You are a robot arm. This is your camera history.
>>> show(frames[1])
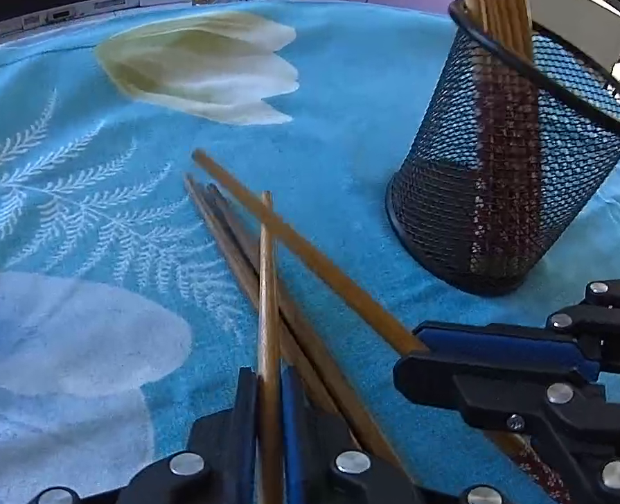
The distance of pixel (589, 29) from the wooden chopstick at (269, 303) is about 1.049 meters.
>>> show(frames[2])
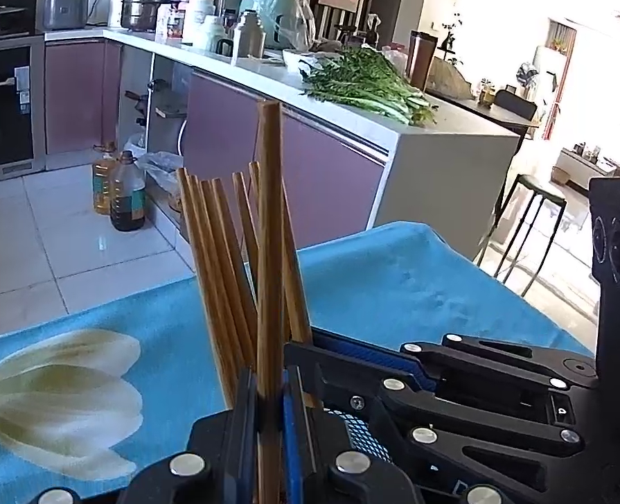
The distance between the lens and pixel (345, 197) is 0.876 meters.
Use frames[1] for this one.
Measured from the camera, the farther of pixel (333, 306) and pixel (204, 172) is pixel (204, 172).
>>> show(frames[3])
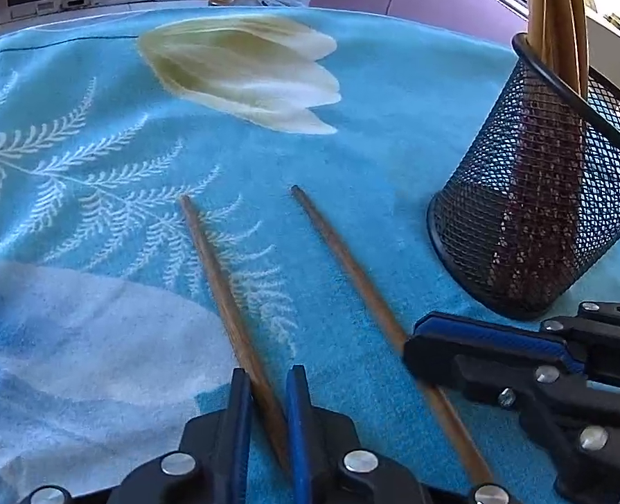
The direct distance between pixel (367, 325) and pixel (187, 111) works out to 0.136 meters.
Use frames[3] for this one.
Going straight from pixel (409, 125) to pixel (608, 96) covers 0.122 meters.
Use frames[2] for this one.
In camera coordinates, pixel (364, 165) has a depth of 0.815 meters.
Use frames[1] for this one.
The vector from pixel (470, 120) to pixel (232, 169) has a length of 0.105 meters.
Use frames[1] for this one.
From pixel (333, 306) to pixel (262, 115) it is 0.116 meters.
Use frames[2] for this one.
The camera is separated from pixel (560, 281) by 2.767 meters.
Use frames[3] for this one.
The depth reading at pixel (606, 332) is 0.119 meters.
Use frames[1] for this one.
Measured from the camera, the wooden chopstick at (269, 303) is 0.135 meters away.
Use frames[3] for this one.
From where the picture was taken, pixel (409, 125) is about 0.247 meters away.
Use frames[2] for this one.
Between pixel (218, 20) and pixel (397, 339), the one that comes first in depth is pixel (397, 339).
